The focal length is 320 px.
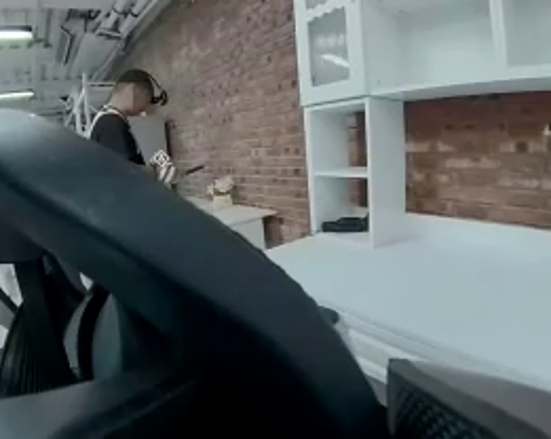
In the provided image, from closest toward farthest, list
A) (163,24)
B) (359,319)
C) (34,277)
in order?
(34,277) < (359,319) < (163,24)

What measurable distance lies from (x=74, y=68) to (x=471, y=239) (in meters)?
5.225

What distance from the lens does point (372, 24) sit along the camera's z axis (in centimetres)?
87.9

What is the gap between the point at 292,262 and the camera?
100.6 centimetres

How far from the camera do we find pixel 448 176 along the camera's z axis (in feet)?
3.467

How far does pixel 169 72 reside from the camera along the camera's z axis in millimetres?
2638

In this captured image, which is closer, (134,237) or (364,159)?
(134,237)

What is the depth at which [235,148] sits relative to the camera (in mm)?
2076

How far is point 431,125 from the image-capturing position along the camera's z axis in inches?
41.82

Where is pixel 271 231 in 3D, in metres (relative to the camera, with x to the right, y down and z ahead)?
(-0.027, 0.071, 1.941)

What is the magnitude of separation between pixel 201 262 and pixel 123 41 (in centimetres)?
406.8

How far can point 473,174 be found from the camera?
0.982 m

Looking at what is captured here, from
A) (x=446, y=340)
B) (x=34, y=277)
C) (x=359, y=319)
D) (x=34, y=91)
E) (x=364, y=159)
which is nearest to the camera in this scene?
(x=34, y=277)

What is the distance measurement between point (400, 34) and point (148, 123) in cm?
237.1

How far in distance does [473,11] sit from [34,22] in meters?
4.307

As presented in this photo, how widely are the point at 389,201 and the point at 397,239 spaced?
13.6 cm

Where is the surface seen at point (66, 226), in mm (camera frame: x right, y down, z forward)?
(-48, 2, 68)

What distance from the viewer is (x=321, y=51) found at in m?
1.029

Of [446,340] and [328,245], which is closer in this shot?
[446,340]

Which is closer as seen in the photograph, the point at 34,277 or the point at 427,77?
the point at 34,277

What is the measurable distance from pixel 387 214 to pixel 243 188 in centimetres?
120.3

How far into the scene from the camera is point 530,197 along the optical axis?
846 mm

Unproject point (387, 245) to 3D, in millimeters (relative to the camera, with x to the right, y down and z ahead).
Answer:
(369, 89, 1012)
